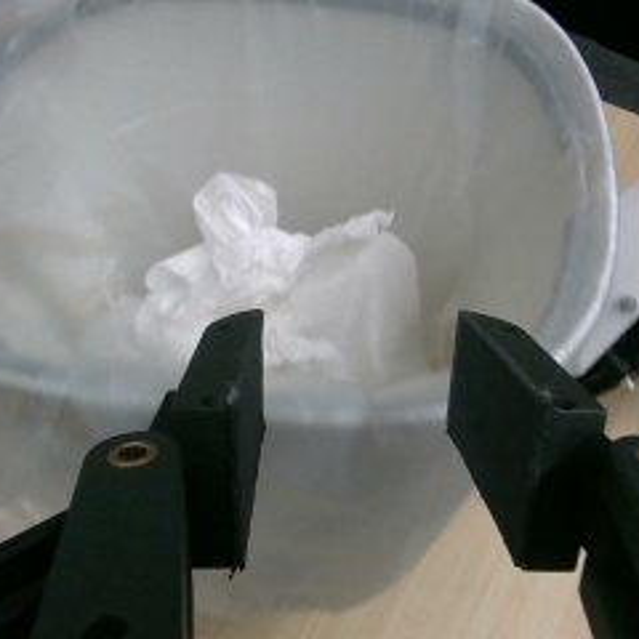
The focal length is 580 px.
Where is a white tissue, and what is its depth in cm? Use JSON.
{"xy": [331, 283], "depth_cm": 25.4}
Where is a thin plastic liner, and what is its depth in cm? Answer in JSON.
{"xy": [33, 123], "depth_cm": 20.4}
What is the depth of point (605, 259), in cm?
14.4
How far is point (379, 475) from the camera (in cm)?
13.2
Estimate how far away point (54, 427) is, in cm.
14.1
